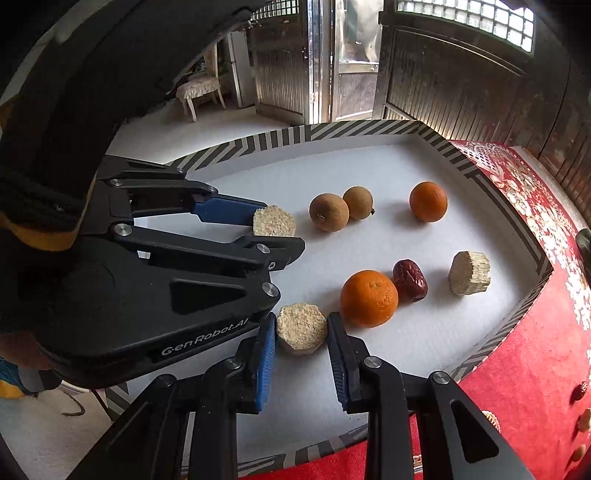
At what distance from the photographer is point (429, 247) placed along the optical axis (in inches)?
5.98

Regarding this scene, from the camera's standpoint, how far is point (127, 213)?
6.7cm

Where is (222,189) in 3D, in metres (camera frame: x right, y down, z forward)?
(-0.067, -0.065, 0.190)

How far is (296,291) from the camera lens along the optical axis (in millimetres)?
138

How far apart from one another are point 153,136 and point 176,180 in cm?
286.4

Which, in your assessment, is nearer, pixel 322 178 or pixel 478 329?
pixel 478 329

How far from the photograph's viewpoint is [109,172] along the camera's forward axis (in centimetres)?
7.7

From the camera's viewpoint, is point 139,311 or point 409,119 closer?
point 139,311

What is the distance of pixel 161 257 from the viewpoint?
0.069 metres

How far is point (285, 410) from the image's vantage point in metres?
0.102

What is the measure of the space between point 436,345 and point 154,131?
10.465 feet

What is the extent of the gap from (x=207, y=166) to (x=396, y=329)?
20.1cm

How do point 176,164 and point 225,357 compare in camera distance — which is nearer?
point 225,357

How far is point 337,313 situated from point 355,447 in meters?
0.077

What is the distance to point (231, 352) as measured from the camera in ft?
0.394

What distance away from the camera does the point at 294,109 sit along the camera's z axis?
1681 millimetres

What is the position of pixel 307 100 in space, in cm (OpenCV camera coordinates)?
(8.7, -131.5, 150.8)
